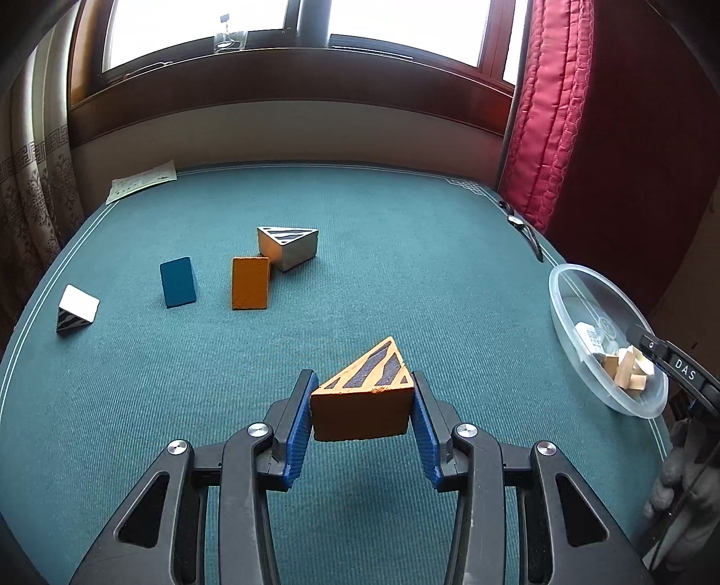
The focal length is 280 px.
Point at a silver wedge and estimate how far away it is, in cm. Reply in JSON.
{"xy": [288, 248], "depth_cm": 23.2}
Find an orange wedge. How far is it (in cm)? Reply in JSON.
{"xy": [360, 414], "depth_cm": 10.4}
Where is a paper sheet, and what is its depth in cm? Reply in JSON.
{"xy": [142, 180], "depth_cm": 35.5}
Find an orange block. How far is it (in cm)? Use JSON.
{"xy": [251, 284], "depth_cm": 20.9}
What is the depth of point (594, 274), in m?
0.290
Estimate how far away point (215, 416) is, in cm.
14.6
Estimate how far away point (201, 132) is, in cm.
40.1
